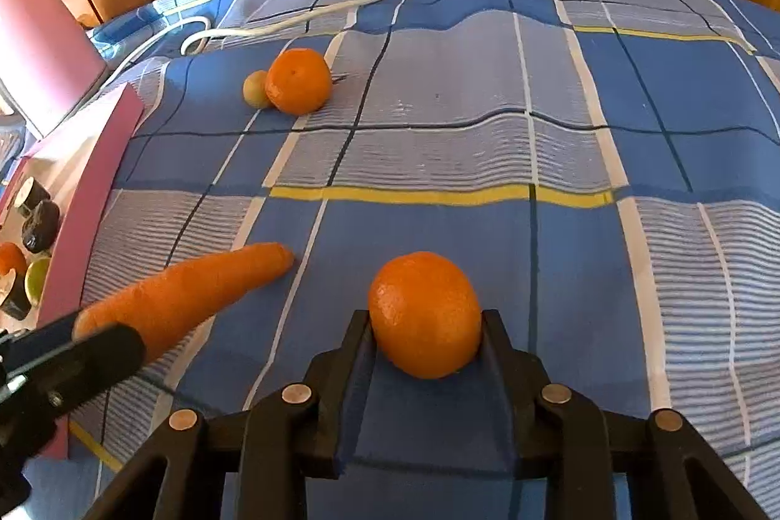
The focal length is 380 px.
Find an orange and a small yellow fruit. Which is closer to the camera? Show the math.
Orange: at (424, 307), depth ≈ 10.3 cm
Small yellow fruit: at (254, 87), depth ≈ 21.7 cm
Compare the depths: 10.3 < 21.7
Closer to the camera: orange
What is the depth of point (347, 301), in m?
0.14
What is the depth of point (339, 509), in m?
0.09
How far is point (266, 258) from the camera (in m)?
0.14
